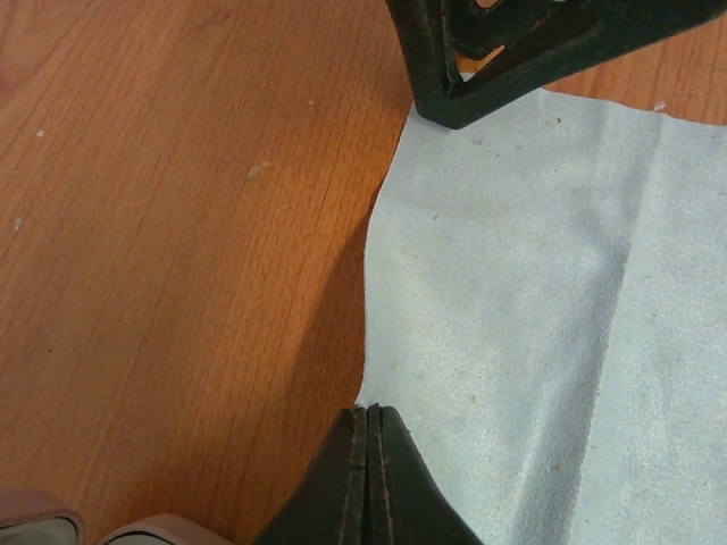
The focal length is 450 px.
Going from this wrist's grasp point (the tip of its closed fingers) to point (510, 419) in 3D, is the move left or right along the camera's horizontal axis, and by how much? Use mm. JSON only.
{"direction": "right", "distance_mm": 38}

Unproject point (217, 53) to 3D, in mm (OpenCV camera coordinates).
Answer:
(-52, -81, 163)

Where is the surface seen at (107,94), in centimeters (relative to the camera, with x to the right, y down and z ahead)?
(-9.3, -6.6, 16.3)

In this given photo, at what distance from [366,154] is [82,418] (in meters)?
0.117

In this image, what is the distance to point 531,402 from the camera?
0.116 meters

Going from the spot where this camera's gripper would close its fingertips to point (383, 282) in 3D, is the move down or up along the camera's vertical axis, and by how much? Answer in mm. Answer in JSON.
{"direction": "up", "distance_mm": 32}

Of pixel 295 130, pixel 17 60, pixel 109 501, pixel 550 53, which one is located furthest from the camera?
pixel 17 60

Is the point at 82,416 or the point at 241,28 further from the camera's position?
the point at 241,28

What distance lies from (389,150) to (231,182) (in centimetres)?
5.3

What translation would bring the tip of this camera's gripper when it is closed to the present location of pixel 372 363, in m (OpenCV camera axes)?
(0.002, -0.010, 0.028)

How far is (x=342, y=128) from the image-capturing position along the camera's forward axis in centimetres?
14.8

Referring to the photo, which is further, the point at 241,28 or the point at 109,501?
the point at 241,28

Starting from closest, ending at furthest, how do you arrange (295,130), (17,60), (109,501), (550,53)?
(550,53)
(109,501)
(295,130)
(17,60)

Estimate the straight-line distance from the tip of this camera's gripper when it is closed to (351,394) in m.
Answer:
0.028

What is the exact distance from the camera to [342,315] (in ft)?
0.426

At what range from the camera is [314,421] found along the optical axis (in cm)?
12.2

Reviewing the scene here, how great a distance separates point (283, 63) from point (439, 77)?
0.067m

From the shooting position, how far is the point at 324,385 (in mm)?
125

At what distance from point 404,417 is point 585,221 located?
0.252 feet

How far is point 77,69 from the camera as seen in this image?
0.551ft

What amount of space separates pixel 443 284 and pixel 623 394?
0.178ft

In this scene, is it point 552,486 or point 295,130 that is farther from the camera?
point 295,130

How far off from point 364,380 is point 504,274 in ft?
0.164

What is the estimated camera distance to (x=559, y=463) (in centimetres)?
11.1

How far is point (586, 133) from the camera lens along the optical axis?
13.8 cm

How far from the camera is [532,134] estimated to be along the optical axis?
140 millimetres

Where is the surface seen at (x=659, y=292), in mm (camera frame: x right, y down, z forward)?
(82, 5, 121)
